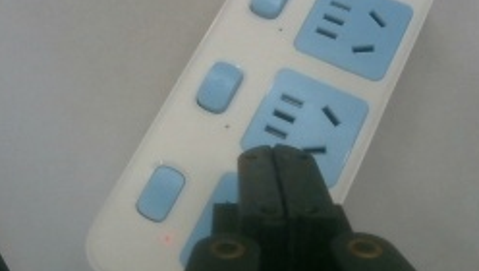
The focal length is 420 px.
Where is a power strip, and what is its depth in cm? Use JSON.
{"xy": [309, 76], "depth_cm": 14.7}
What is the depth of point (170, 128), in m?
0.14
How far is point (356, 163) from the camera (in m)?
0.14
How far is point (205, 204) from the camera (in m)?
0.14
